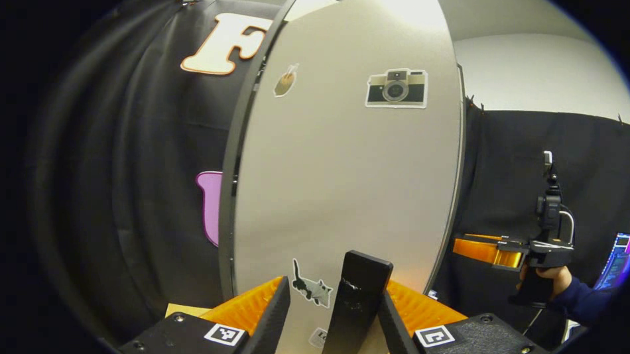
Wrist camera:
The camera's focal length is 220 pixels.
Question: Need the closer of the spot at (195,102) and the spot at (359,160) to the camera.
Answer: The spot at (359,160)

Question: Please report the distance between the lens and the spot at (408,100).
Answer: ~0.132 m

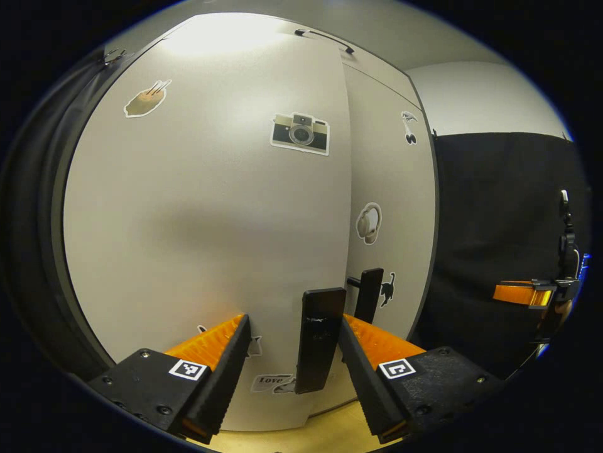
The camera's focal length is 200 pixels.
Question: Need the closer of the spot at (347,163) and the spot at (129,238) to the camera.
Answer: The spot at (129,238)

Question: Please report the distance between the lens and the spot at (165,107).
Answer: ~0.088 m

